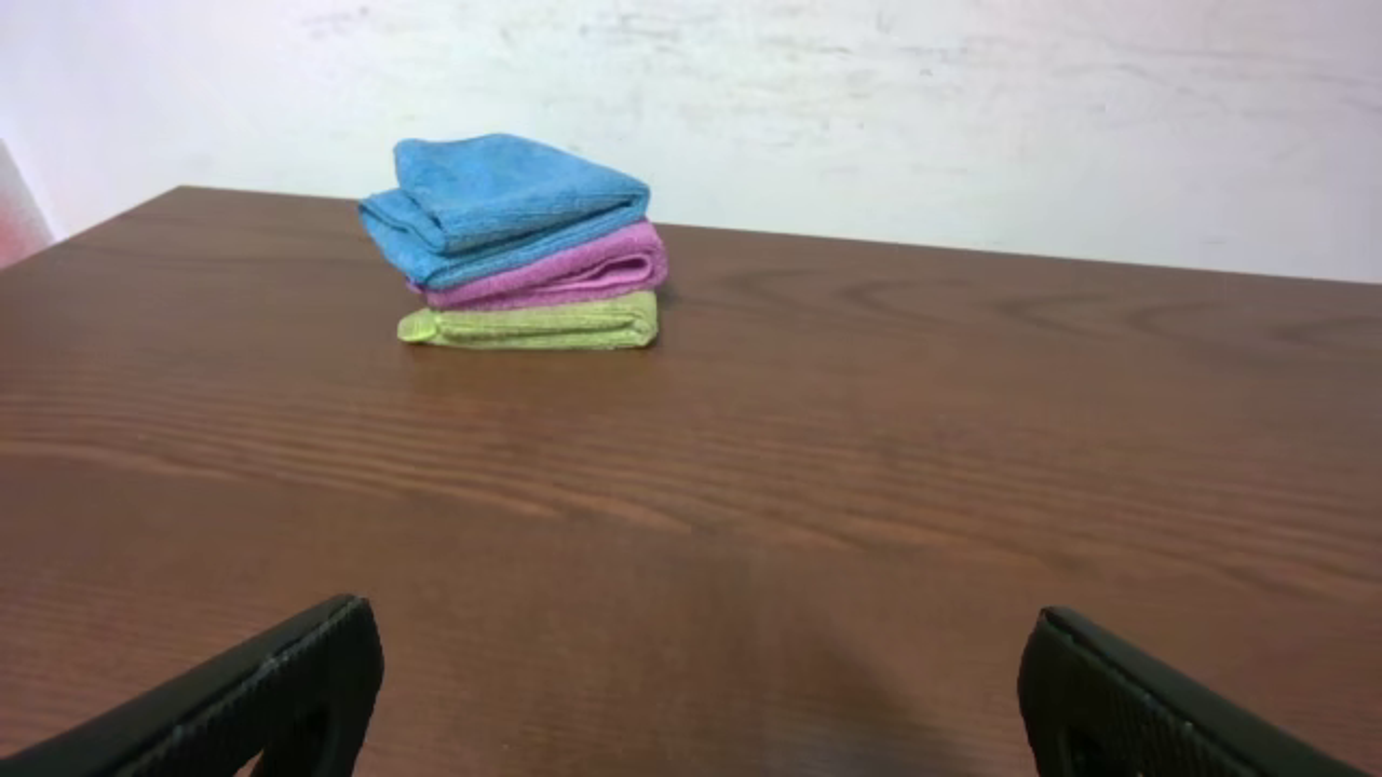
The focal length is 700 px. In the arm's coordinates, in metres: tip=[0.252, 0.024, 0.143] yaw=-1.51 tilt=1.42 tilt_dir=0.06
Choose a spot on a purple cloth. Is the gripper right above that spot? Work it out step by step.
Purple cloth: pixel (612, 266)
Going straight down, the gripper lands: below the picture
Error right in the picture ≈ -0.050 m
Error up in the picture ≈ 0.354 m
Picture right, in the arm's axes = (cos(yaw), sin(yaw)) = (cos(-1.51), sin(-1.51)) = (0.061, -0.998)
Picture up, in the arm's axes = (-sin(yaw), cos(yaw)) = (0.998, 0.061)
Move = error right * picture right + error up * picture up = -0.050 * (0.061, -0.998) + 0.354 * (0.998, 0.061) = (0.350, 0.071) m
Goal = tip + move = (0.252, 0.024) + (0.350, 0.071) = (0.602, 0.095) m
Distance to move = sqrt(0.350^2 + 0.071^2) = 0.357 m
Lined up (within 0.02 m)? 0.357 >= 0.02, so no
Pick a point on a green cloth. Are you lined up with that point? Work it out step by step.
Green cloth: pixel (601, 324)
Going straight down, the gripper lands: below the picture
Error right in the picture ≈ -0.053 m
Error up in the picture ≈ 0.318 m
Picture right, in the arm's axes = (cos(yaw), sin(yaw)) = (cos(-1.51), sin(-1.51)) = (0.061, -0.998)
Picture up, in the arm's axes = (-sin(yaw), cos(yaw)) = (0.998, 0.061)
Move = error right * picture right + error up * picture up = -0.053 * (0.061, -0.998) + 0.318 * (0.998, 0.061) = (0.314, 0.072) m
Goal = tip + move = (0.252, 0.024) + (0.314, 0.072) = (0.566, 0.096) m
Distance to move = sqrt(0.314^2 + 0.072^2) = 0.322 m
Lined up (within 0.02 m)? 0.322 >= 0.02, so no
